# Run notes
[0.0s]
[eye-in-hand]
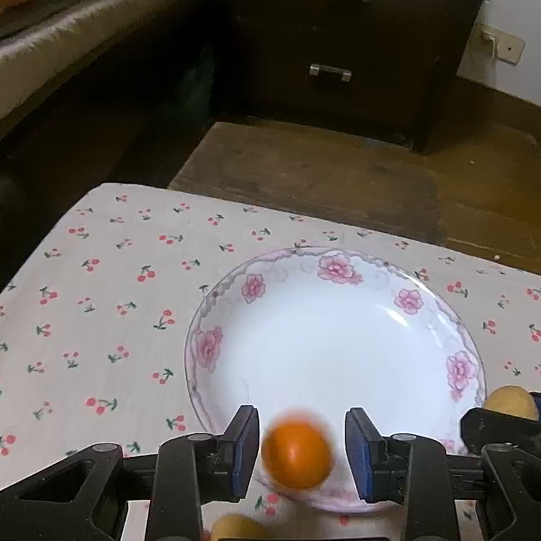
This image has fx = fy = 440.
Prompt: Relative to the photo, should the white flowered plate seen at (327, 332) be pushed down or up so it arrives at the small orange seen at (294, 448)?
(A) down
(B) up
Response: A

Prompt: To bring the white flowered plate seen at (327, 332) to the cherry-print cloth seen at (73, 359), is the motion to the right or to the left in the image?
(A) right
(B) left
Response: B

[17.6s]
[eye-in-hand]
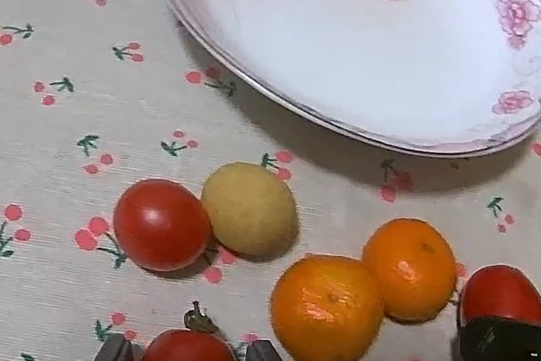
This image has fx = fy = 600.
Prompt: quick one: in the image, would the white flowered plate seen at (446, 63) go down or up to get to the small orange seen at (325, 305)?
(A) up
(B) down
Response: B

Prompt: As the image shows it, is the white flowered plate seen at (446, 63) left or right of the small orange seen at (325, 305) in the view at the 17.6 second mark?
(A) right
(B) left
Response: A

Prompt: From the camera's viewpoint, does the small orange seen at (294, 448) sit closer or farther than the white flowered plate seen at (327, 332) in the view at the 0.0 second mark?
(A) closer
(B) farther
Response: A

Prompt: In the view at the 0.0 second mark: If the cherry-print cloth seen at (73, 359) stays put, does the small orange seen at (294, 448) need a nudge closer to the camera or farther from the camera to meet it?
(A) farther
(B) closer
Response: A

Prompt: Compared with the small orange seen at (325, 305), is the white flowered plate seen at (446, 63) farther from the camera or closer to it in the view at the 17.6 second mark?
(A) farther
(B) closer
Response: A

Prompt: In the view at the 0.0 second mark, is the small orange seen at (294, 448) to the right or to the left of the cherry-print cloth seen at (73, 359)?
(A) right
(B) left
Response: A

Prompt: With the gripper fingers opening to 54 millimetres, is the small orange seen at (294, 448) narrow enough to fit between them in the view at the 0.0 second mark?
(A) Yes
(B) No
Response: A

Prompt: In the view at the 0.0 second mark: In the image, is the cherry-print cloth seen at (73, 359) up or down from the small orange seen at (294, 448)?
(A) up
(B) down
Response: A

